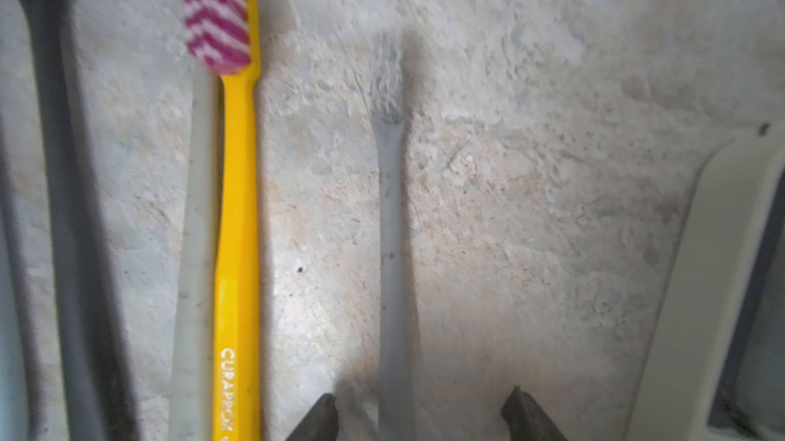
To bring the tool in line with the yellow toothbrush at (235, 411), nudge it left.
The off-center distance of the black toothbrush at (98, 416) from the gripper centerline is 10.2 cm left.
